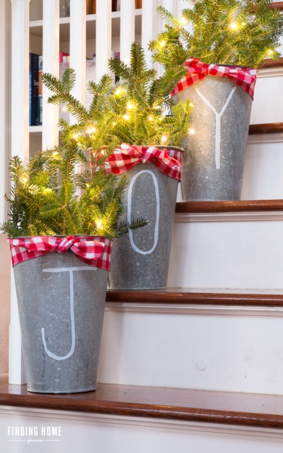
Which has the bigger maximum extent, the red checkered bow at (61, 246) or the bucket base rim at (63, 391)? Judging true size, the larger of the red checkered bow at (61, 246) and the bucket base rim at (63, 391) is the red checkered bow.
Say which is nearer to the lens: the bucket base rim at (63, 391) or the blue book spine at (30, 91). Weighing the bucket base rim at (63, 391) against the blue book spine at (30, 91) for camera distance, the nearer is the bucket base rim.
What's your best estimate of how long the blue book spine at (30, 91) is? Along its longest axis, the blue book spine at (30, 91) measures 0.25 meters.
depth of the galvanized metal bucket at (61, 322) From the lens, the galvanized metal bucket at (61, 322) is about 1.67 meters away.
